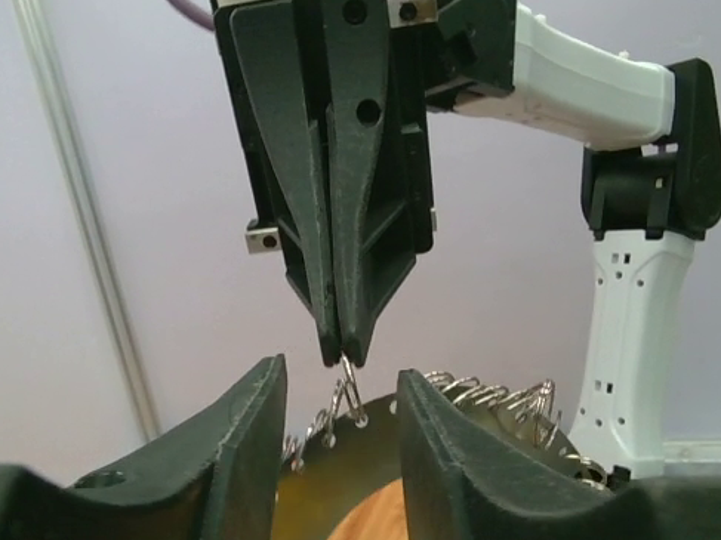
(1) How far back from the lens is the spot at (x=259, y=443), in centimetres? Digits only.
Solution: 11.0
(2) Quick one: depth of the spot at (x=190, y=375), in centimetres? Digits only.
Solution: 99.2
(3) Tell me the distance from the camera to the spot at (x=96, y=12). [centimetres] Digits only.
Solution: 88.6
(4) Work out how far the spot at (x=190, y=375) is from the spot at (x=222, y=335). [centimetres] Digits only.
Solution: 10.8
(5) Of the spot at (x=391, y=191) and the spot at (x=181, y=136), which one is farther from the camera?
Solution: spot at (x=181, y=136)
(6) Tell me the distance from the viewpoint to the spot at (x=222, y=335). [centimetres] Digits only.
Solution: 95.4
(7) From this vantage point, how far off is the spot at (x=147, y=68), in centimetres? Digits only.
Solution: 88.5
